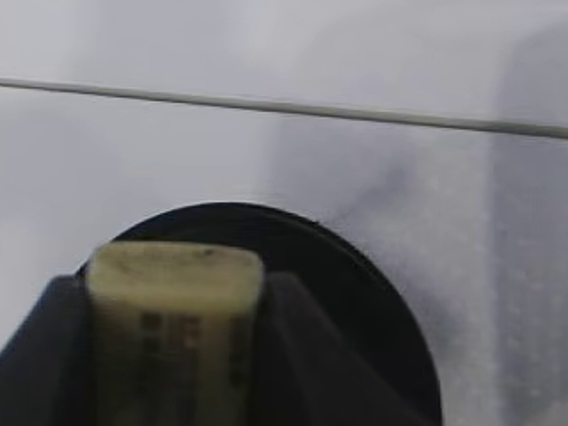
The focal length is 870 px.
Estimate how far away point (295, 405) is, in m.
0.088
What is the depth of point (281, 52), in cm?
31.2
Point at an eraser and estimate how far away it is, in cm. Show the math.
Location: (173, 364)
Opposite edges: (98, 370), (249, 370)
Span in the image = 249 - 98 = 151 px
Physical span: about 1.9 cm
Distance = focal length * physical span / span in the image = 870 * 1.9 / 151 = 10.9 cm
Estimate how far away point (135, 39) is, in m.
0.323
